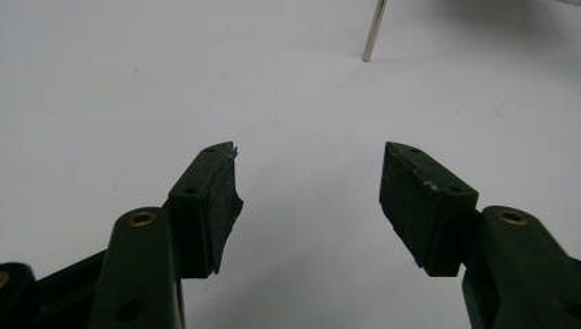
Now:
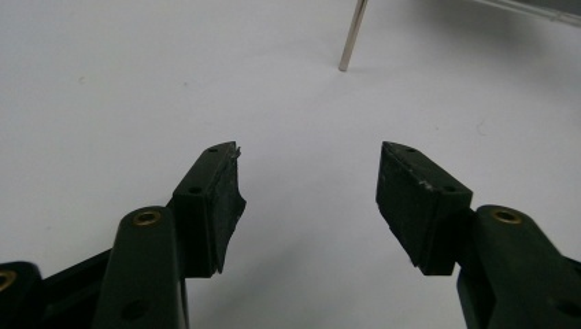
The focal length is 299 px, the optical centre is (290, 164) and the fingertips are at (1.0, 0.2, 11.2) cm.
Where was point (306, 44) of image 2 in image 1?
[331, 39]
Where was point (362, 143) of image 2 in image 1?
[376, 135]
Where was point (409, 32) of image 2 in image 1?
[429, 25]
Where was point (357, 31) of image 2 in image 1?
[378, 27]
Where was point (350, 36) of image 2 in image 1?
[372, 31]
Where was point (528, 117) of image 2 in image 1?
[546, 101]
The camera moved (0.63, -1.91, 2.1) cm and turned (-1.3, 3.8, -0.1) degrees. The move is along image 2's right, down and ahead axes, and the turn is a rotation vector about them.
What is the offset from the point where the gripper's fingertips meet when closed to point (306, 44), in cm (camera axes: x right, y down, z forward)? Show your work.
In image 1: (331, 39)
Lens distortion: small, but there's too little parallax to triangulate reliably
Depth by eye ≈ 22.7 cm
Right of the camera = (x - centre x) · depth / focal length = (306 - 290) · 22.7 / 299 = 1.2 cm
Down from the camera = (y - centre y) · depth / focal length = (44 - 164) · 22.7 / 299 = -9.1 cm
Offset = (right, down, depth) - fingertips = (1.2, -9.1, 22.7) - (1.0, 0.2, 11.2) = (0.2, -9.3, 11.5) cm
Between the fingers? no
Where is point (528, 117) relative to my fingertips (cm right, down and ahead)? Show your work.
In image 1: (546, 101)
Lens distortion: small
With the camera's turn undone = (546, 101) rotated by (1.3, -3.8, 0.1) degrees = (515, 98)
Parallax in y = 98 - 117 = -19 px
Pixels from centre = 98 - 164 = -66 px
Depth = (focal length · move down - pixels from centre · move ahead) / parallax = (299 · (-1.91) - (-66) · 2.1) / (-19) = (-571.09 - (-138.6)) / (-19) = -432.49 / (-19) = 22.8 cm
Right of the camera ≈ 18.4 cm
Down from the camera ≈ -3.7 cm
Offset = (right, down, depth) - fingertips = (18.4, -3.7, 22.8) - (1.0, 0.2, 11.2) = (17.4, -3.9, 11.6) cm
Between the fingers? no
